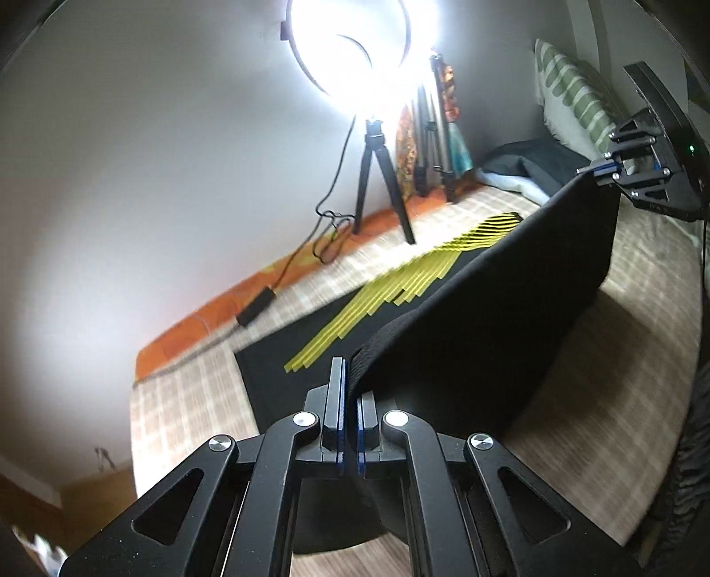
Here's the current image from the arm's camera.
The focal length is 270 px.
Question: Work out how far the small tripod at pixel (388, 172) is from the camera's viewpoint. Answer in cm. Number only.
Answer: 36.1

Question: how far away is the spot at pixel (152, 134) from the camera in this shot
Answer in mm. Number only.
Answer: 229

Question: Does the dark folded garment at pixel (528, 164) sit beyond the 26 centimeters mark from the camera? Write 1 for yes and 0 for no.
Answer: 1

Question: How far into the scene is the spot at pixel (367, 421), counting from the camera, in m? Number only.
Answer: 0.080

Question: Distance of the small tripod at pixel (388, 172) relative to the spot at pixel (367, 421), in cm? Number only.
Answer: 35.6

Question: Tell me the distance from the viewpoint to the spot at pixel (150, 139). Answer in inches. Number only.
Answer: 9.0

